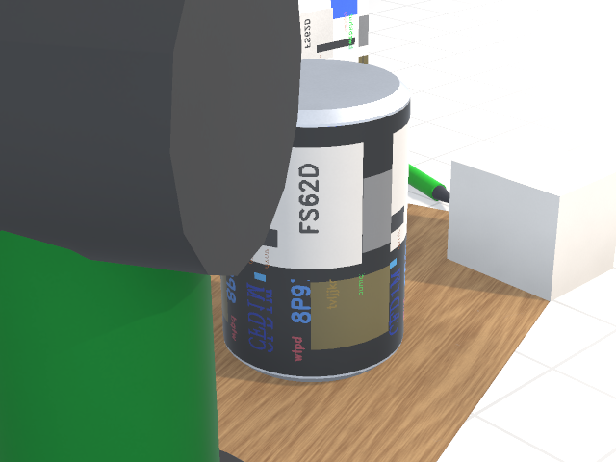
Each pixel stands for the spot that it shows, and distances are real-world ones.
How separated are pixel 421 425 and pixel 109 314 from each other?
7.59 inches

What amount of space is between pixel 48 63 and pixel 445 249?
14.07 inches

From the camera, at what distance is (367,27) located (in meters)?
0.591

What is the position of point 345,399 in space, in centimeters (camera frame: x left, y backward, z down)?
(-1.4, -41.3, 6.4)

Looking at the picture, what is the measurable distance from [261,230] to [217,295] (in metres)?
0.247

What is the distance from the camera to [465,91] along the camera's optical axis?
2.527 ft

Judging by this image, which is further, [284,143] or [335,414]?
[335,414]

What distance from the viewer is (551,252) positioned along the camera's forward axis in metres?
0.475

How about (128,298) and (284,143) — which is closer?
(128,298)

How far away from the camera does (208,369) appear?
262mm

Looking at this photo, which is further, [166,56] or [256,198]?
[256,198]

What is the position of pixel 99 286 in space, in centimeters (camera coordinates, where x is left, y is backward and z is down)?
(4.3, -22.8, 1.1)

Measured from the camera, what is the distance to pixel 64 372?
0.770 feet

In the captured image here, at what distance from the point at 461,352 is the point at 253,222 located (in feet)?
0.728

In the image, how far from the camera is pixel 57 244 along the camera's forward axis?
0.222 meters

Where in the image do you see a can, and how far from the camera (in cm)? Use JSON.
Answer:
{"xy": [331, 235], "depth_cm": 39.5}

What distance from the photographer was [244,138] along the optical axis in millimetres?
230
